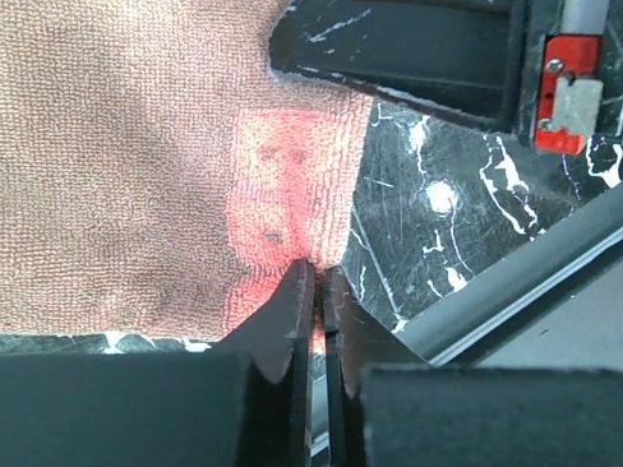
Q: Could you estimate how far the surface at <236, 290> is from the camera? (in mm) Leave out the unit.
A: 162
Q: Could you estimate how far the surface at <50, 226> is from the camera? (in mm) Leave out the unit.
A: 153
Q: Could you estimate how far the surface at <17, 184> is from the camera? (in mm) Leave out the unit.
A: 149
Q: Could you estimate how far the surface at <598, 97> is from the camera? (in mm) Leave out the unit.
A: 74
